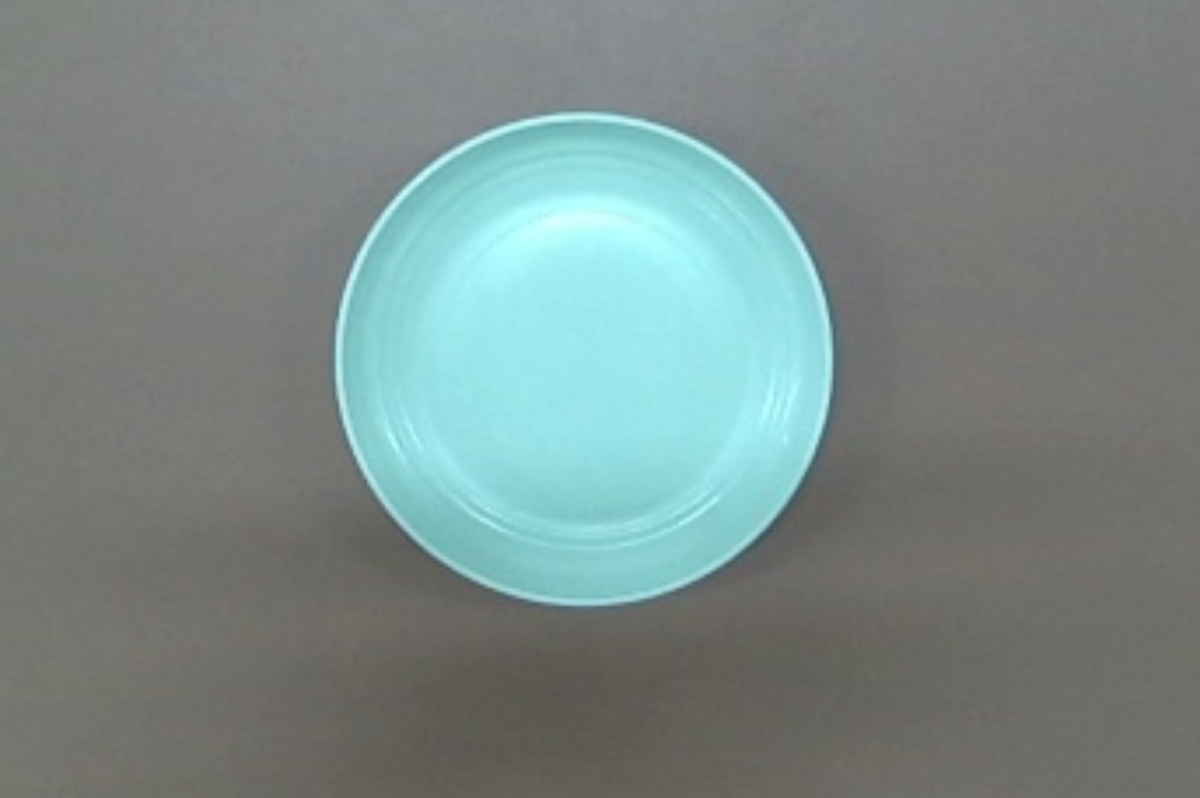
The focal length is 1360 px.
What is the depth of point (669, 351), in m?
0.56
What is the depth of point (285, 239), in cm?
55.9
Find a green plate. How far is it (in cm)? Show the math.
Pixel: (582, 327)
Opposite edges: (337, 360), (830, 360)
Size in the image = 830 − 337 = 493 px
Actual size ≈ 19.6 cm
Depth = focal length × actual size / size in the image = 1360 × 19.6 / 493 = 54.1 cm
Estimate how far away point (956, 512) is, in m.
0.57
